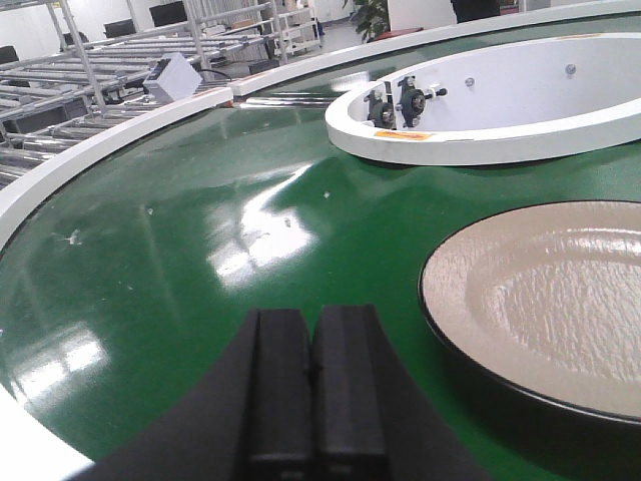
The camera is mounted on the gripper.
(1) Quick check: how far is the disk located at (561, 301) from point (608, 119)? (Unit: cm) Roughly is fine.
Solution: 33 centimeters
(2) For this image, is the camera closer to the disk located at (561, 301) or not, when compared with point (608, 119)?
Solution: yes
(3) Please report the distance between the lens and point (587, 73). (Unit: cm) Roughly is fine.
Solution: 96 centimeters
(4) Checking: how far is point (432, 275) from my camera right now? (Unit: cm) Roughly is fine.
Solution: 34 centimeters
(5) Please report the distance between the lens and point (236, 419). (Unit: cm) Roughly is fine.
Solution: 8 centimeters
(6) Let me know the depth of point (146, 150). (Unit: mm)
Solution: 1005 millimeters
